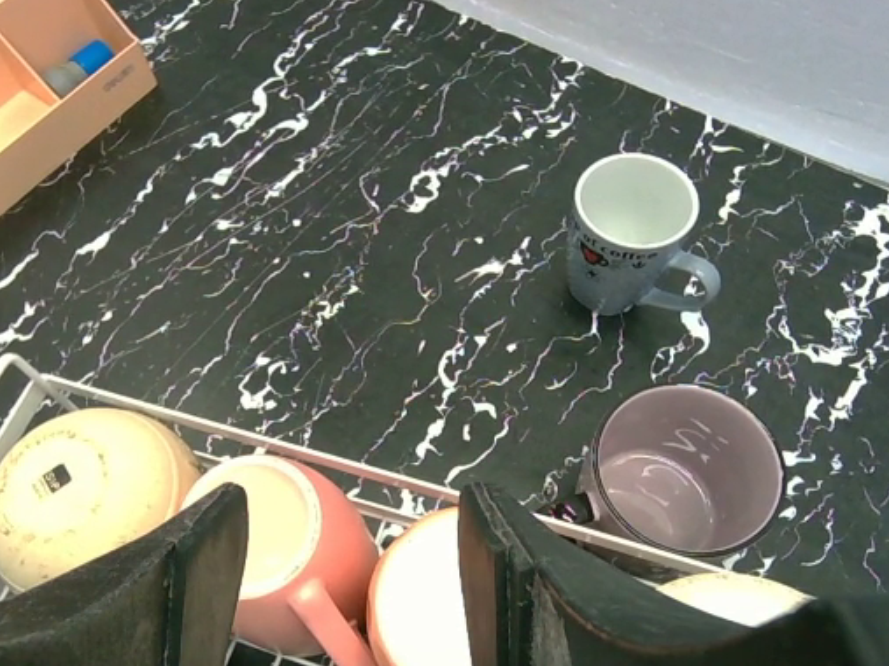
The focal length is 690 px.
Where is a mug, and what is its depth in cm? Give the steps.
Pixel: (632, 218)
Edges: (638, 154), (645, 303)
Size in pixels = sqrt((645 - 638)^2 + (303 - 154)^2) = 149 px
Actual size ≈ 9.0 cm
Depth = focal length * actual size / size in pixels = 690 * 9.0 / 149 = 41.7 cm
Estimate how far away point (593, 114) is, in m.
0.535
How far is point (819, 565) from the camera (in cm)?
38.4
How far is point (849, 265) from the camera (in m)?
0.461
